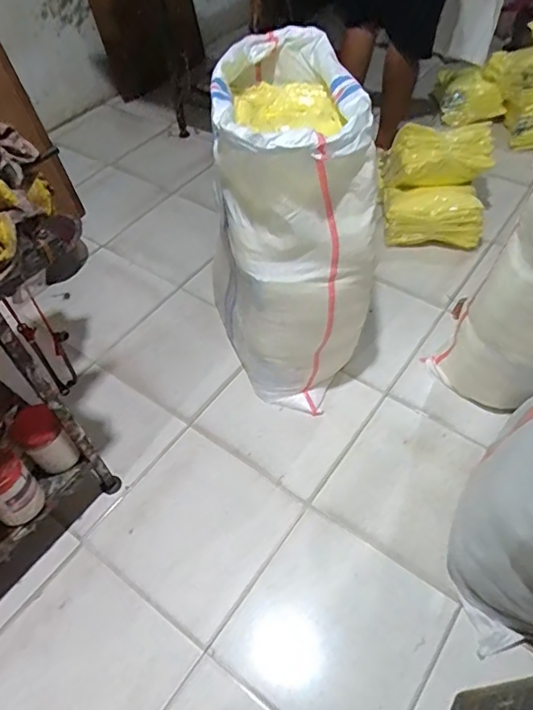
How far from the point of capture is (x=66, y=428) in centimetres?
112.9

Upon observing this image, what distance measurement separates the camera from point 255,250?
1.135m

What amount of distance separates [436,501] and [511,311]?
49.6cm

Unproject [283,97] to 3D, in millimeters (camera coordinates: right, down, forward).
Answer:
(44, -649, 1320)

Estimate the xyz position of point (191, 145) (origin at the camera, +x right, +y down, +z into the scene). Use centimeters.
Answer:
(-36.4, -101.4, 253.7)

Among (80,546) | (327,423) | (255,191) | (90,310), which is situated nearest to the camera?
(255,191)

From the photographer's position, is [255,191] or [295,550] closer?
[255,191]

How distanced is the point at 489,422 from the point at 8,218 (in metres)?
1.253

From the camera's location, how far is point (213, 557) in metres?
1.250

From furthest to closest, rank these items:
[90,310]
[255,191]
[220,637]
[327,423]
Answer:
1. [90,310]
2. [327,423]
3. [220,637]
4. [255,191]

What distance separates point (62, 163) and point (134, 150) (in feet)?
1.329

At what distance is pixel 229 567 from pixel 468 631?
53.9 centimetres

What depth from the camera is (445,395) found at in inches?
59.97

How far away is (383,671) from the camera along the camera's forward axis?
1.094 meters

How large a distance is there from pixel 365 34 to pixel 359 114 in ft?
4.384

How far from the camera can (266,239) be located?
111.4 cm

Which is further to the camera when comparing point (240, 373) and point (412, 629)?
point (240, 373)

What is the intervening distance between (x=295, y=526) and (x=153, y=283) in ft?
3.403

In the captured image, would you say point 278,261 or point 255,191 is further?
point 278,261

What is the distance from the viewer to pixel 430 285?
5.868ft

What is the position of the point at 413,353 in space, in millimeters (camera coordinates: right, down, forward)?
(456, -4, 1630)

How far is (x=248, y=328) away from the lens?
1.401 meters

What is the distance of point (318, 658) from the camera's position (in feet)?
3.677
